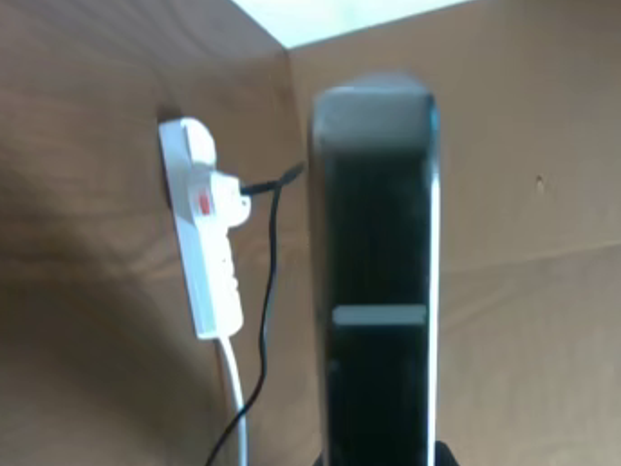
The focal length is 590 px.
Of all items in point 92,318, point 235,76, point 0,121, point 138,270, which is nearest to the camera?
point 0,121

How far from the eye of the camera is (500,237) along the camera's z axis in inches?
35.43

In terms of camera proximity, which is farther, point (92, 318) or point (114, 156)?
point (114, 156)

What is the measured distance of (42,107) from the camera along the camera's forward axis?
1.415ft

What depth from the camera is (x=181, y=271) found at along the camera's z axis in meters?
0.560

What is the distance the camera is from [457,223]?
0.923 meters

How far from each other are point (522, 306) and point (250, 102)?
1.668 feet

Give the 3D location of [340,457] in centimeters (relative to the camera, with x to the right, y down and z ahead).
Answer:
(0.3, 2.4, 6.2)

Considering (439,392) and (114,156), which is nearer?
(114,156)

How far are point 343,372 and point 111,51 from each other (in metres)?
0.521

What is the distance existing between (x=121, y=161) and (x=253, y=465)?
33.6cm

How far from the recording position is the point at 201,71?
68.1 cm

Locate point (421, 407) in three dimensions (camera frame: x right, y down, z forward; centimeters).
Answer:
(1.2, 1.8, 6.0)

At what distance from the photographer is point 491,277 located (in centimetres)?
90.4

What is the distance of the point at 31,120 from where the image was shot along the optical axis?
42.0cm

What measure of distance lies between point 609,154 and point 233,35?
0.568 m

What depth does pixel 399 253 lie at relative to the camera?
2.22 inches

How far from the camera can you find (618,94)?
84.4 centimetres

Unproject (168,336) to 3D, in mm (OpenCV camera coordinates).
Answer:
(-120, 90, 521)

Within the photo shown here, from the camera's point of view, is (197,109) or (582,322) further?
(582,322)

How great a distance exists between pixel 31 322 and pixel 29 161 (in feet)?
0.346

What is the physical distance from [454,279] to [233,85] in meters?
0.444

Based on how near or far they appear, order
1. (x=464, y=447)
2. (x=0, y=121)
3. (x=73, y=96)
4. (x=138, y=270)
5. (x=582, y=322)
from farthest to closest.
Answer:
1. (x=464, y=447)
2. (x=582, y=322)
3. (x=138, y=270)
4. (x=73, y=96)
5. (x=0, y=121)
